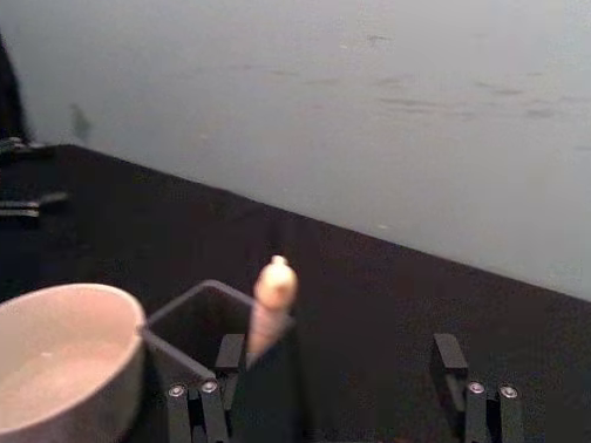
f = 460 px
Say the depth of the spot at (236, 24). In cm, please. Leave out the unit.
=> 53.1
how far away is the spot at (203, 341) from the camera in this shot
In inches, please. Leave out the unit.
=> 10.5
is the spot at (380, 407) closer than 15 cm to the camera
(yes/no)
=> no
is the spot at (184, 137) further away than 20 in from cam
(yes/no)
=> yes
